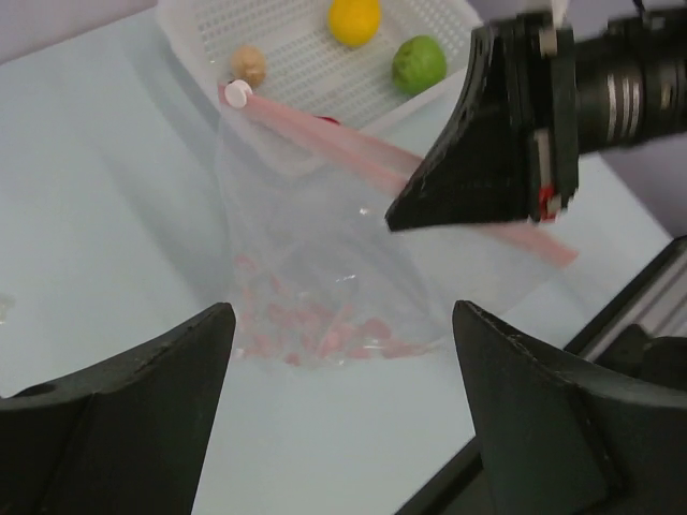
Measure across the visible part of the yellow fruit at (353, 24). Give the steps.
Actual span ~ 7.3 cm
Edges: (327, 24), (380, 24)
Span in the image = 380 - 327 = 53 px
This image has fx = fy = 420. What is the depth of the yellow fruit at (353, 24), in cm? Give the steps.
Distance from the camera = focal length * actual span / span in the image = 420 * 7.3 / 53 = 57.8 cm
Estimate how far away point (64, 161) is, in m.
0.487
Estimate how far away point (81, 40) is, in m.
0.537
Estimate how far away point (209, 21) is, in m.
0.526
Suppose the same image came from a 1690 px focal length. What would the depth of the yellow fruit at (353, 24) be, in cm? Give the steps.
Distance from the camera = focal length * actual span / span in the image = 1690 * 7.3 / 53 = 232.8 cm
